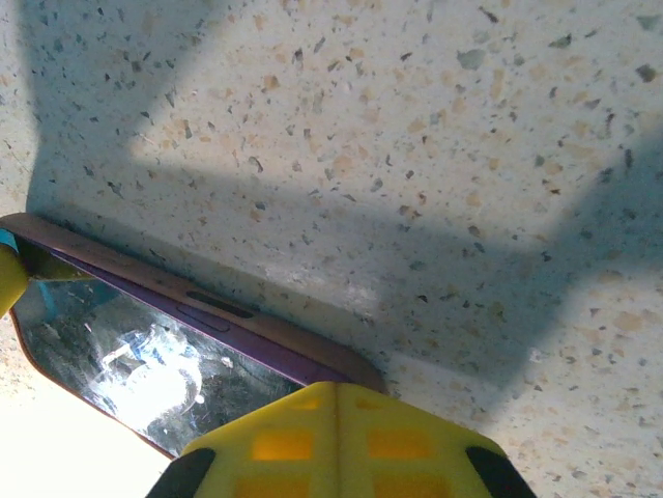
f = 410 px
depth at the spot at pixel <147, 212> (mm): 122
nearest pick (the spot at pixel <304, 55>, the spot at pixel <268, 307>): spot at pixel <304, 55>
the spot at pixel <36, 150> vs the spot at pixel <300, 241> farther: spot at pixel <36, 150>
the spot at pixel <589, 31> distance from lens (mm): 65
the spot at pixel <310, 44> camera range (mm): 84
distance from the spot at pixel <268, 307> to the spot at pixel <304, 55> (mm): 66
